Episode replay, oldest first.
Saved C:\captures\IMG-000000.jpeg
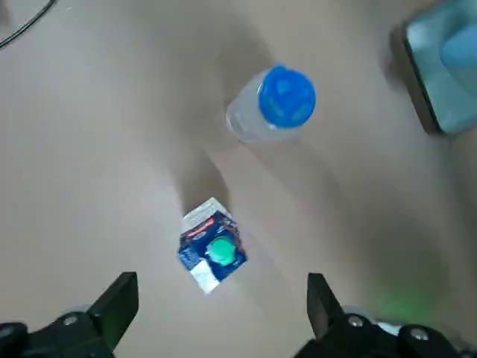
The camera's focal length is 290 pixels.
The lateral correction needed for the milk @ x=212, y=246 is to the left.
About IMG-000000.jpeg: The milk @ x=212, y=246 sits 37 cm from the camera.
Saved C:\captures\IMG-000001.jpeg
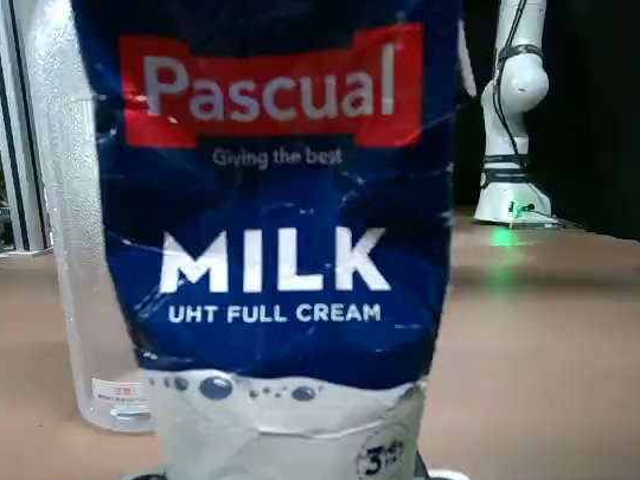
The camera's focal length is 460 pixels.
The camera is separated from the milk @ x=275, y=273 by 7 cm.
